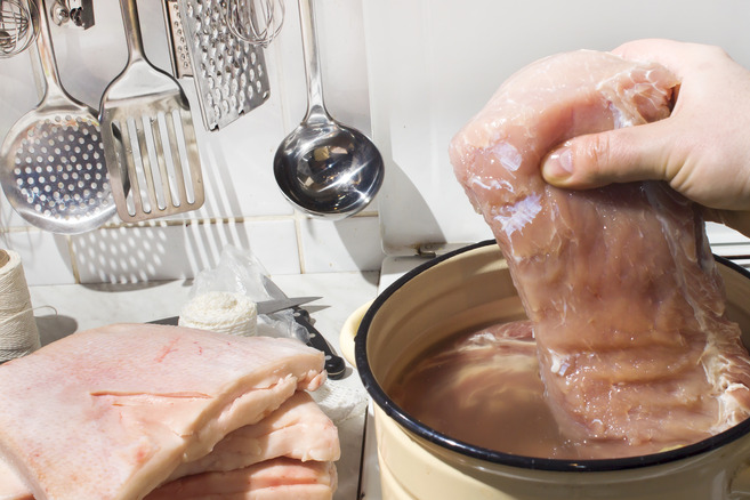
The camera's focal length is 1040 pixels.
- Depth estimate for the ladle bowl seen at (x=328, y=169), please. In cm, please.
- about 93.6 centimeters
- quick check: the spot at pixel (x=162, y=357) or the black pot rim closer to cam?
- the black pot rim
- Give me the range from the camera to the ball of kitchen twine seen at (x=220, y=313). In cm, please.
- about 84.0 centimeters
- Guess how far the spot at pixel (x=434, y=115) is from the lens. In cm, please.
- about 94.4 centimeters
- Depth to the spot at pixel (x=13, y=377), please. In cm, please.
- about 72.2 centimeters
